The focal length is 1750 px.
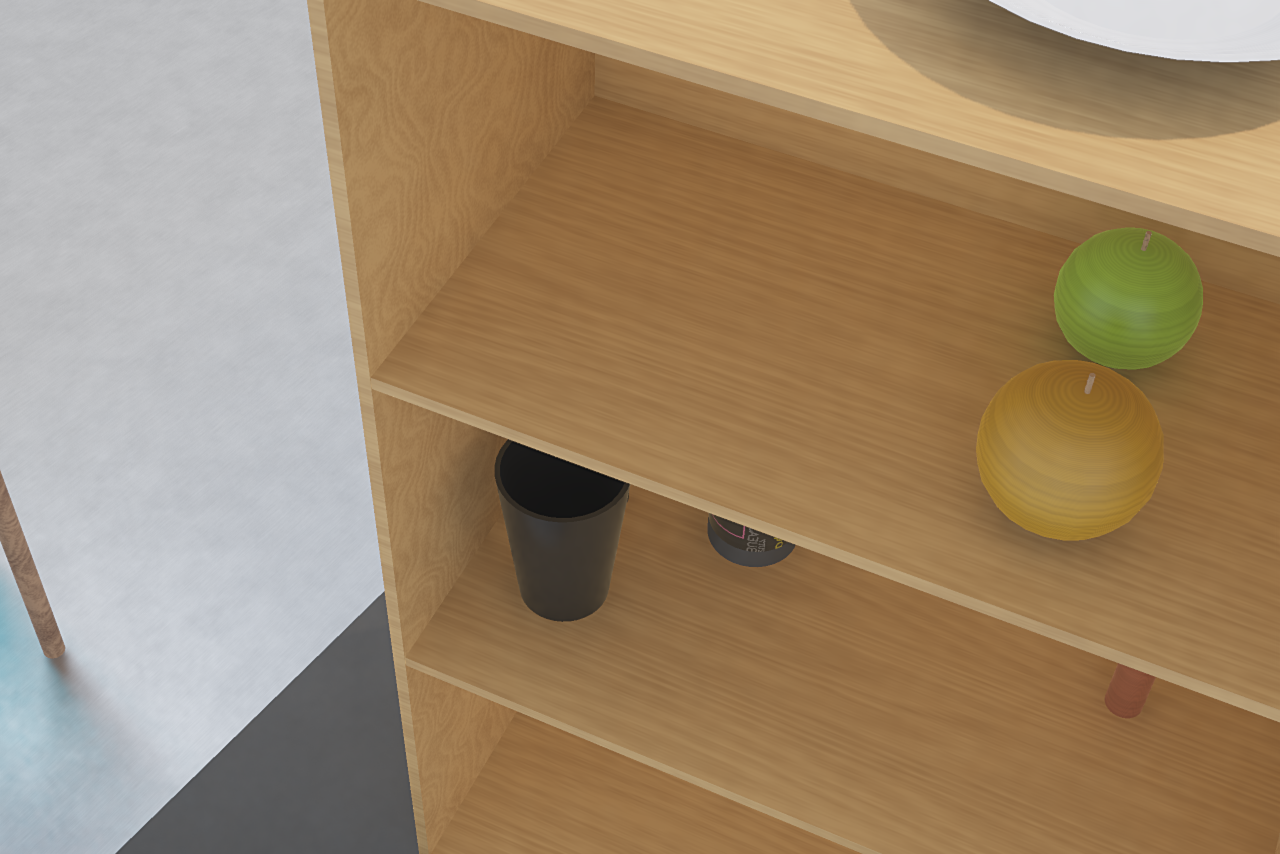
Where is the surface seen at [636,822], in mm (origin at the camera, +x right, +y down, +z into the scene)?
(-2, 270, 1195)

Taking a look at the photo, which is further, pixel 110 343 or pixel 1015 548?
pixel 110 343

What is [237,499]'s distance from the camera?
2.448 meters

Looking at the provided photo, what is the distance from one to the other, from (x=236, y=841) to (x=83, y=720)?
110.2 cm

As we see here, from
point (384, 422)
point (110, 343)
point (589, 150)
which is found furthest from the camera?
point (110, 343)

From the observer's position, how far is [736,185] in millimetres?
936

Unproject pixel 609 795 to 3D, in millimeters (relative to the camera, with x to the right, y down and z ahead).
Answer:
(-21, 255, 1208)

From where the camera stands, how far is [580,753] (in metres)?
1.230

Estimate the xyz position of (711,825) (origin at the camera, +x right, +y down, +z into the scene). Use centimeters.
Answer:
(4.9, 27.3, 119.5)

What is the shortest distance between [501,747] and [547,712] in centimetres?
26.4

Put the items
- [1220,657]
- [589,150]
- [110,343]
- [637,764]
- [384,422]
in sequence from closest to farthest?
1. [1220,657]
2. [384,422]
3. [589,150]
4. [637,764]
5. [110,343]

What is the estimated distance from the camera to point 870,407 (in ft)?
2.718

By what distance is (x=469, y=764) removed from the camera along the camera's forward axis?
3.900ft

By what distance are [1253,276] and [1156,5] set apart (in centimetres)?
27.3

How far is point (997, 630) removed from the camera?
102.8 centimetres

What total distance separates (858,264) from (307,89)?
235.4cm

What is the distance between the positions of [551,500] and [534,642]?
8.3cm

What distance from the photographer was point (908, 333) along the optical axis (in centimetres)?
86.3

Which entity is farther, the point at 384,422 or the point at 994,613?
the point at 384,422

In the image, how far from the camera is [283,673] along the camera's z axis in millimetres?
2254

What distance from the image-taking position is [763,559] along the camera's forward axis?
41.32 inches

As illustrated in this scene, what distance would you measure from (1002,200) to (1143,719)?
30.9 cm
